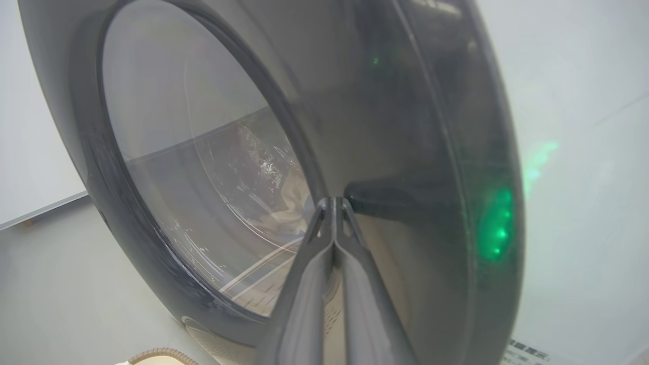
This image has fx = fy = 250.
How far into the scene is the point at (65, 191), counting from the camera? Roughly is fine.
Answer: around 74 centimetres
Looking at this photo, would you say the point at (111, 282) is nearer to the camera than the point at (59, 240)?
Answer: yep
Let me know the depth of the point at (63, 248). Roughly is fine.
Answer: around 73 centimetres
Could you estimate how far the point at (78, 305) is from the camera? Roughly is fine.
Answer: around 58 centimetres
